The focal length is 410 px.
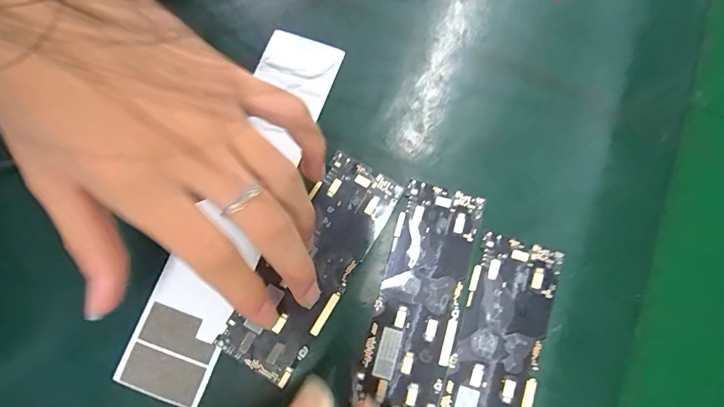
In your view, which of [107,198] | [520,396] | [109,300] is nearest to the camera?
[107,198]

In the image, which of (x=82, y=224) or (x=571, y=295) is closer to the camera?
(x=82, y=224)

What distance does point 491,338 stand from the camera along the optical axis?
0.21m

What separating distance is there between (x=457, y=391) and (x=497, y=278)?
2.51 inches

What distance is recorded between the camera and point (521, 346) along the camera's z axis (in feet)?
0.70

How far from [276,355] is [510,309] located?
5.01 inches

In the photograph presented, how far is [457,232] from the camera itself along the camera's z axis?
23.1 centimetres

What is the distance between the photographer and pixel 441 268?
225 millimetres

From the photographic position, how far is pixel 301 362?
0.703 ft

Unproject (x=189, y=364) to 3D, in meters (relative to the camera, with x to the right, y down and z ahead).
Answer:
(-0.090, 0.084, 0.216)

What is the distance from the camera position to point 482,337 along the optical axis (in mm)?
215

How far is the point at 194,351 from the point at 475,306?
0.15 metres

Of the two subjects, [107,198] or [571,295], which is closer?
[107,198]

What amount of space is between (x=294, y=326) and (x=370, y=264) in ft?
0.17

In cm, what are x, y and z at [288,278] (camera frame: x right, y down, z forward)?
(-3.5, 3.6, 19.8)

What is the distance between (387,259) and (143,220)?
120 mm

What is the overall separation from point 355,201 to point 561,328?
5.17 inches

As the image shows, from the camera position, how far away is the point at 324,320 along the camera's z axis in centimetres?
22.0

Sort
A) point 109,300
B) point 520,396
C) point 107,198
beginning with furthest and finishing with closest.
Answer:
point 520,396, point 109,300, point 107,198

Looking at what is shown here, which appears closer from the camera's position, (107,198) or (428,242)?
(107,198)

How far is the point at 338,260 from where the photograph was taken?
22.7 centimetres

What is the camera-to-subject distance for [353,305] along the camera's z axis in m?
0.22

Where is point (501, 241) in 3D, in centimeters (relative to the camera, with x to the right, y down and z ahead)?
(7.9, 2.1, 22.9)
